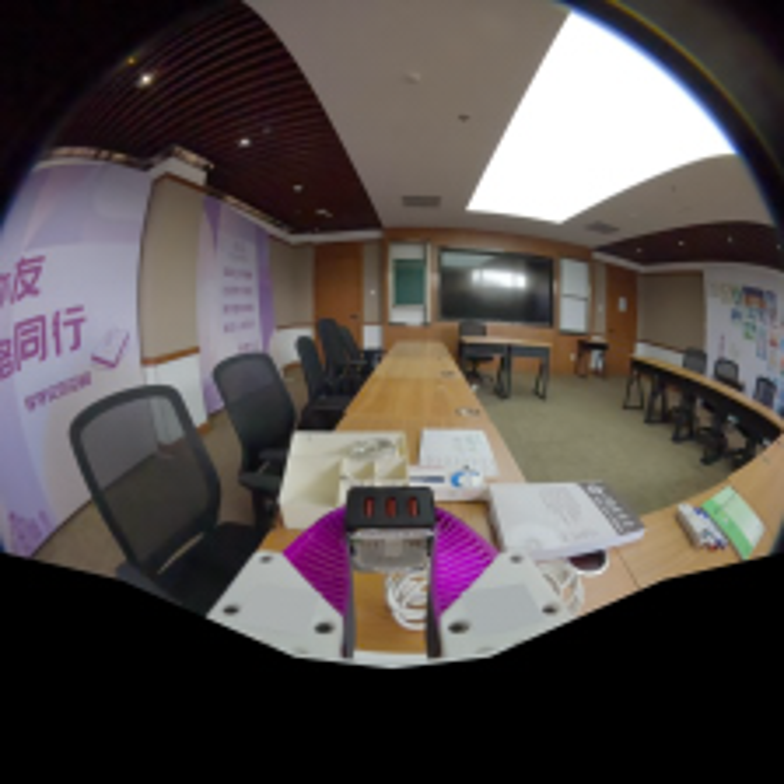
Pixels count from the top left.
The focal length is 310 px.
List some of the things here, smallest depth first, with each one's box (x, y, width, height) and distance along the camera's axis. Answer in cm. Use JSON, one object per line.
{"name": "white cable", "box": [385, 570, 42, 60], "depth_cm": 31.2}
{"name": "thick white book", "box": [490, 483, 154, 77], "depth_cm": 43.9}
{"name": "black mesh office chair", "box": [214, 354, 84, 171], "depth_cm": 125.9}
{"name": "black mesh office chair", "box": [294, 336, 60, 94], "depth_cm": 184.0}
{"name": "black mesh office chair", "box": [340, 326, 45, 52], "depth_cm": 252.7}
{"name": "black mesh office chair", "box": [336, 326, 35, 62], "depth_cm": 256.0}
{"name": "purple white banner", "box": [196, 196, 80, 217], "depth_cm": 317.4}
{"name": "black mesh office chair", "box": [458, 322, 36, 63], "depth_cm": 375.0}
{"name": "wooden door", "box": [606, 266, 31, 108], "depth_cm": 503.0}
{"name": "black flat screen television", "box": [441, 248, 112, 78], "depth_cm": 524.1}
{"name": "wooden door", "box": [315, 242, 49, 104], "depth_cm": 543.7}

